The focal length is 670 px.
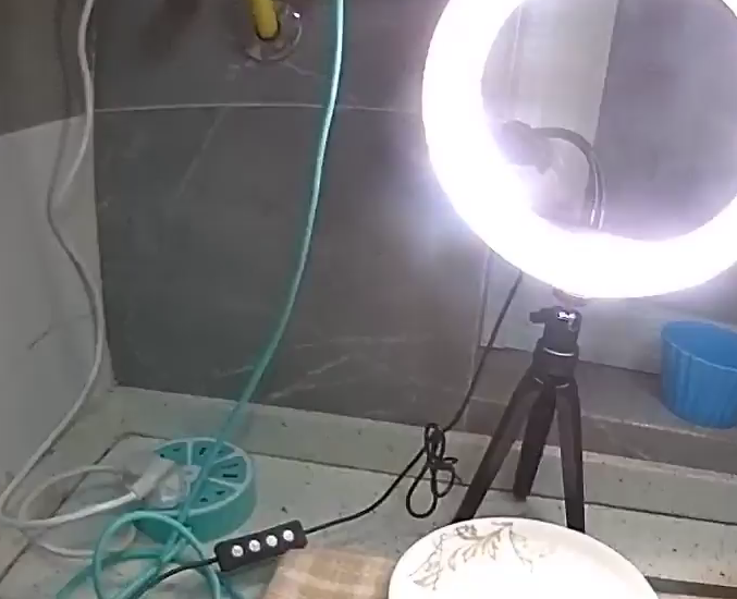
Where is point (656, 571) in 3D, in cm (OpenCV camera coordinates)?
(23.9, 21.9, 48.2)

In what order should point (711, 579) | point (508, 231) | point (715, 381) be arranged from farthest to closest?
1. point (715, 381)
2. point (711, 579)
3. point (508, 231)

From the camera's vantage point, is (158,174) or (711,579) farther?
(158,174)

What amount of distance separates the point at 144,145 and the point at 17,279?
159 mm

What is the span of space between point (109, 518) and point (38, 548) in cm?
6.8

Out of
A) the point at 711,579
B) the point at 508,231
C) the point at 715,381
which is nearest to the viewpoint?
the point at 508,231

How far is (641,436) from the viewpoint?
552 mm

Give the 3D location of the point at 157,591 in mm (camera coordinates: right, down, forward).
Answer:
(-164, 207, 446)

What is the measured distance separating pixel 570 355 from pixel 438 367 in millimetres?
148

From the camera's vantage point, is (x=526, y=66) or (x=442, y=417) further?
(x=442, y=417)

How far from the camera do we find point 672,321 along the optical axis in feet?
1.956

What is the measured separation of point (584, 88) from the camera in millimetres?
499

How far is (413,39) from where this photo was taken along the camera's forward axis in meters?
0.489

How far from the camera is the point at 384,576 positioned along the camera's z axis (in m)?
0.429

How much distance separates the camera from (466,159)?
0.398 meters

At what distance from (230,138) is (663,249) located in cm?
35.1

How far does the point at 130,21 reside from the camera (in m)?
0.527

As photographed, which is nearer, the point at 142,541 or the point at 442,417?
the point at 142,541

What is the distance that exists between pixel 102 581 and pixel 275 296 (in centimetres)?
27.8

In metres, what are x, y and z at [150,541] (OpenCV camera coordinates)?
(-0.181, 0.185, 0.494)

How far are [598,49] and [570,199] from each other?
0.159m

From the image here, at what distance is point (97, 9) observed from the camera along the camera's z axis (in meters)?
0.528

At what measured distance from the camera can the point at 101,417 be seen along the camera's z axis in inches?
24.23
